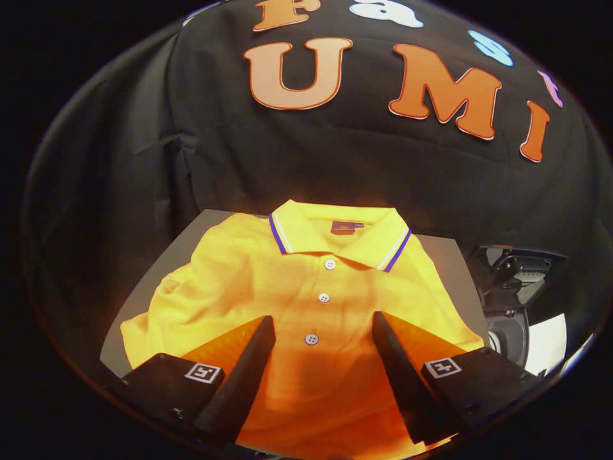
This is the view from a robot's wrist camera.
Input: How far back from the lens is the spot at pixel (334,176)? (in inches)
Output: 25.7 in
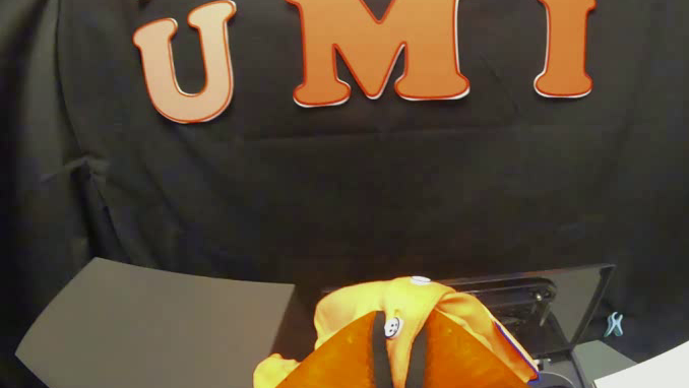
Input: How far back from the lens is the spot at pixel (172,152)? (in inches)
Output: 30.6 in
